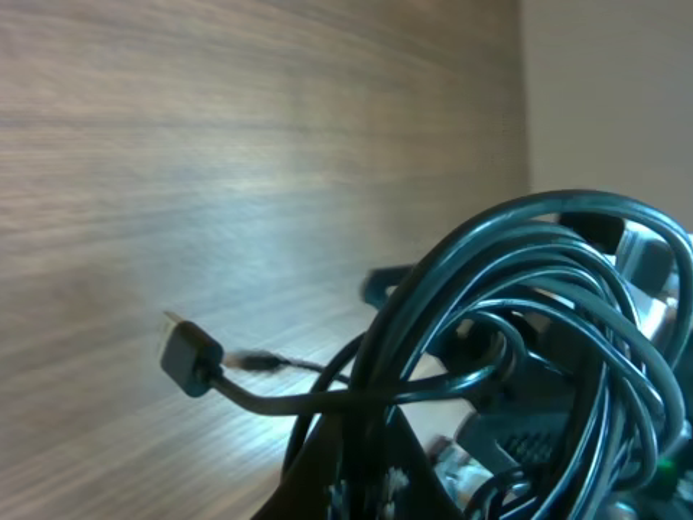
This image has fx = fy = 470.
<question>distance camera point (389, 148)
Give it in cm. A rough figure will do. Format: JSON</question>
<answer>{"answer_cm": 50}</answer>
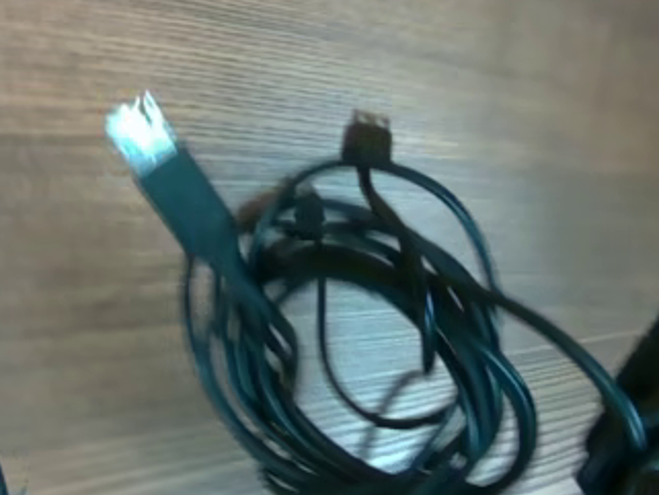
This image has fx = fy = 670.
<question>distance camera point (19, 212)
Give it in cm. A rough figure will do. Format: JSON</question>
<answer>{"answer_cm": 25}</answer>
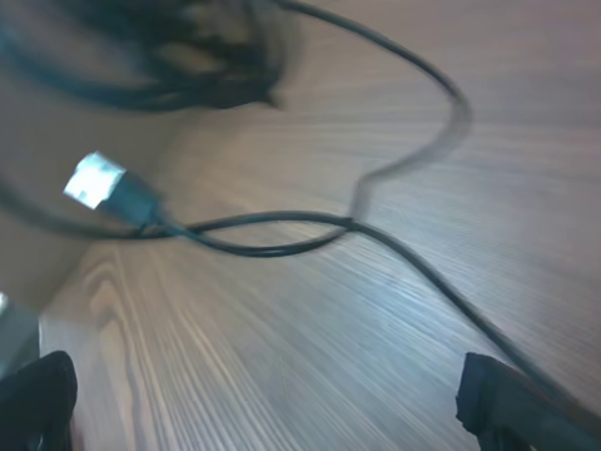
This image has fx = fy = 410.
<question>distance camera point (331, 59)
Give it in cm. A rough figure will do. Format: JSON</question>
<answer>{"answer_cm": 57}</answer>
